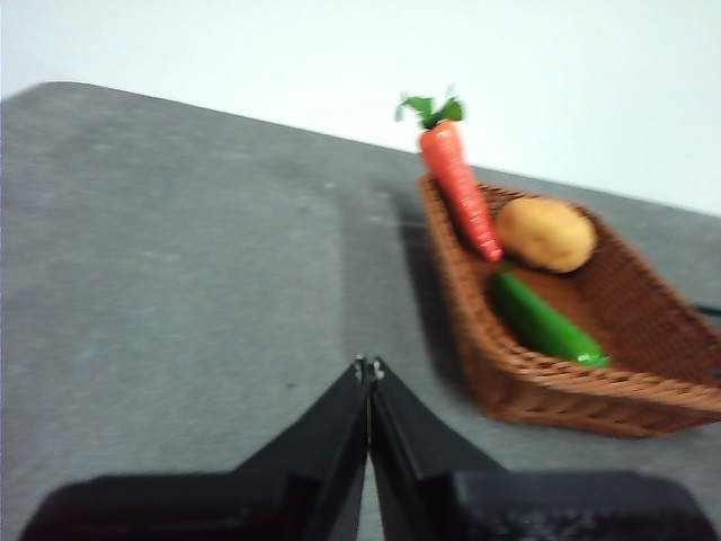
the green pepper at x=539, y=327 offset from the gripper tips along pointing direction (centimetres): 21.0
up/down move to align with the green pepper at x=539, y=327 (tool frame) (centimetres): 9.2 down
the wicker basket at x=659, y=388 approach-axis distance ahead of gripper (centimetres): 12.5
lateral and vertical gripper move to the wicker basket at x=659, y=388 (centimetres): 15.8 right; 8.6 down
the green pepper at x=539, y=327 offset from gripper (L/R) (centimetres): 12.0 right
